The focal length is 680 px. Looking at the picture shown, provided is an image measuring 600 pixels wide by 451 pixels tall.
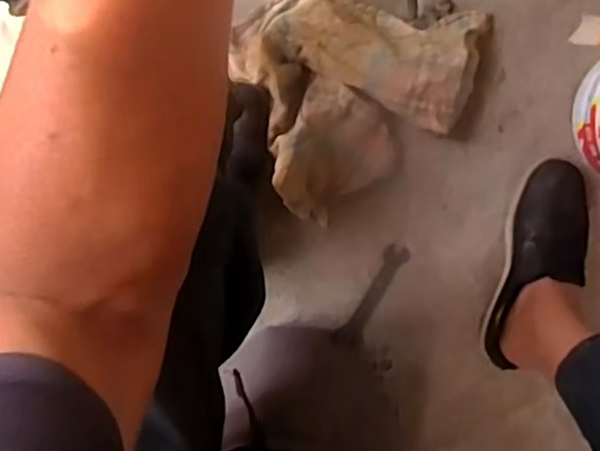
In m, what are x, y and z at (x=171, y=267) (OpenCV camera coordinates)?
(-0.052, 0.017, 0.275)

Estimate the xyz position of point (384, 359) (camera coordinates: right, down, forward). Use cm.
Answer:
(10.2, 16.2, 82.3)

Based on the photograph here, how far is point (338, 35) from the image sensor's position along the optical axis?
0.75m

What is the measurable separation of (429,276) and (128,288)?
0.60m

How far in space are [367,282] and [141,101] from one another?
613 mm

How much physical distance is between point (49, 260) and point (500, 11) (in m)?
0.67

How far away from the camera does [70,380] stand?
0.765 feet

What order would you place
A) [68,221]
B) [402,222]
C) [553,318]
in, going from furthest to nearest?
[402,222], [553,318], [68,221]

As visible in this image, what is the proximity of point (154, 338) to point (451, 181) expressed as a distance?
57.8cm

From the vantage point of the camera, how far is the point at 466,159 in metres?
0.80

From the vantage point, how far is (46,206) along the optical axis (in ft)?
0.75

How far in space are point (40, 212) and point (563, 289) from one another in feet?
2.08

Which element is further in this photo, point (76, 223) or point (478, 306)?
point (478, 306)

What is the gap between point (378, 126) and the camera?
0.76 m

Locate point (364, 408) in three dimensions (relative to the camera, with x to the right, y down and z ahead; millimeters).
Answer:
(63, 178, 662)

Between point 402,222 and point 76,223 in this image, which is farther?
point 402,222

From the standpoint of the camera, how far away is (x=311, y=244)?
805mm

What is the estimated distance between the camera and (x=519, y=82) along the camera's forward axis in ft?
2.57

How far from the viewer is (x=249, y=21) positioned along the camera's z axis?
763 millimetres

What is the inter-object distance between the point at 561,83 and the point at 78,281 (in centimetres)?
68.2

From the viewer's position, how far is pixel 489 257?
32.08 inches

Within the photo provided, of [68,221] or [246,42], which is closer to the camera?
[68,221]

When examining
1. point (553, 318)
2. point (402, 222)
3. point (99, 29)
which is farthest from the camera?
point (402, 222)
